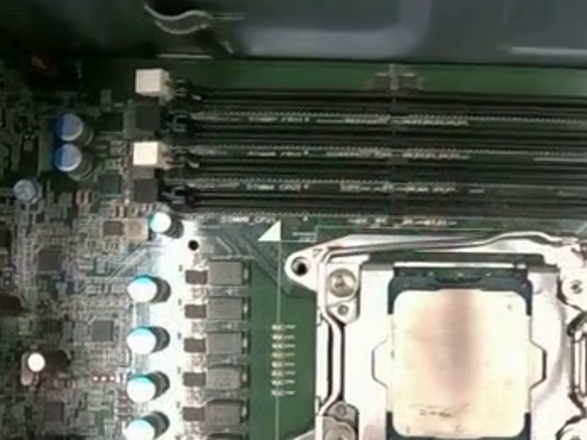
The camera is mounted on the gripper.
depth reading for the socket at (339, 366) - 19.7 cm
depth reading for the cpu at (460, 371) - 19.0 cm
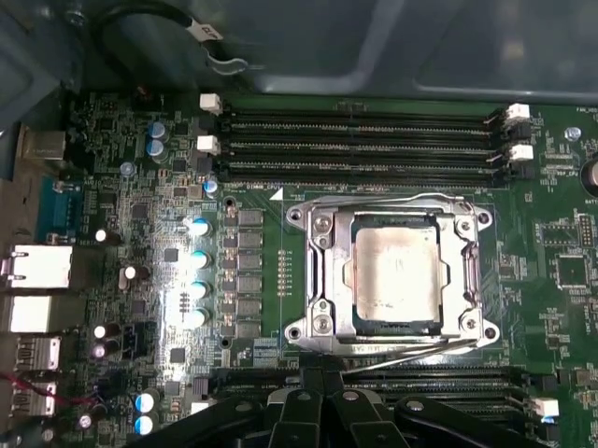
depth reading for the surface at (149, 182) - 18.3 cm
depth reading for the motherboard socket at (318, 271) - 17.6 cm
